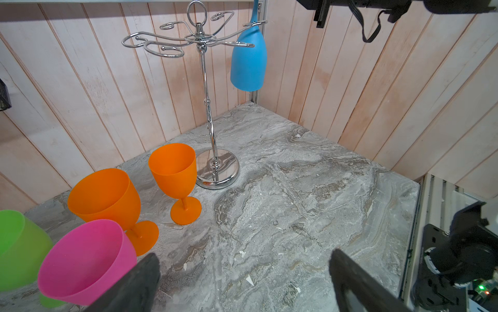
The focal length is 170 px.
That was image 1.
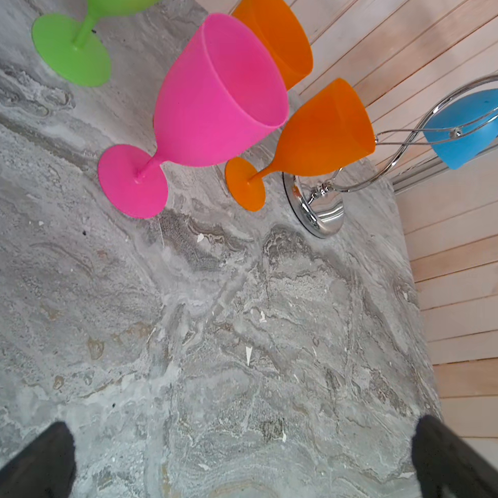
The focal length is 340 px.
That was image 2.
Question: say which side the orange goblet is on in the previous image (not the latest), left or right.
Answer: left

